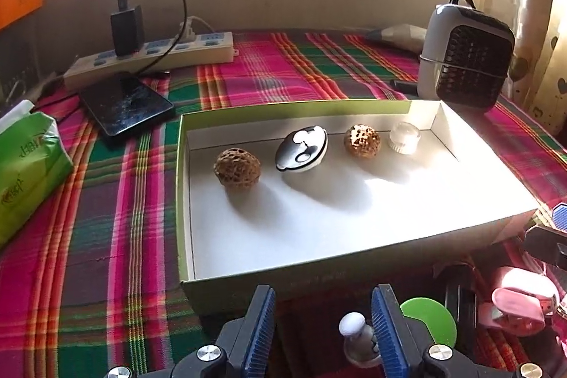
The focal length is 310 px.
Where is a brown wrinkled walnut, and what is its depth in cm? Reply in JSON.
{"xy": [237, 174], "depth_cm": 19.3}
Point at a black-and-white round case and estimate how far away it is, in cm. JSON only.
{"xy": [301, 149], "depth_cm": 22.3}
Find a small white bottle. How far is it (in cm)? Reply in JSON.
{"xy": [358, 338], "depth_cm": 13.5}
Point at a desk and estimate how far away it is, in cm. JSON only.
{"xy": [112, 234], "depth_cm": 17.2}
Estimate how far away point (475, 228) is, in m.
0.174
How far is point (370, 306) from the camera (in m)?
0.167
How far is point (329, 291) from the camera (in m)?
0.170
